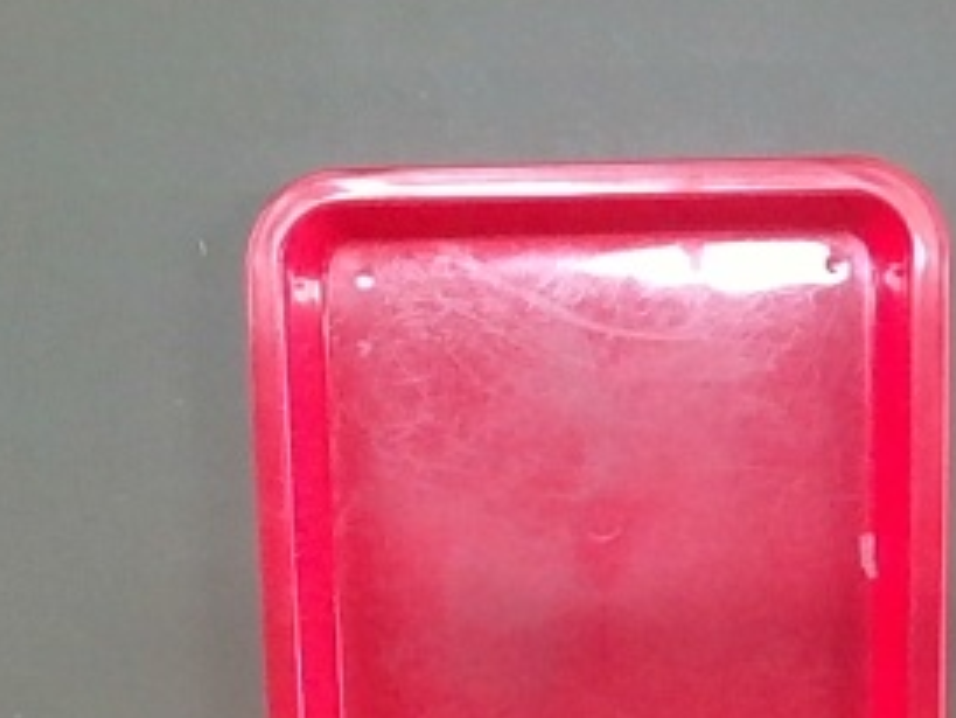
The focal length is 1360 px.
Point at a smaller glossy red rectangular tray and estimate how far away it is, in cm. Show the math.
Location: (604, 422)
Edge pixels: (264, 596), (943, 578)
Apparent size = sqrt((943 - 264)^2 + (596 - 578)^2) = 679 px
Actual size ≈ 26.3 cm
Distance from the camera = focal length * actual size / apparent size = 1360 * 26.3 / 679 = 52.7 cm
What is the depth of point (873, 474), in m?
0.541
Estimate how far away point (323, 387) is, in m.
0.545
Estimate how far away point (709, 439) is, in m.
0.545
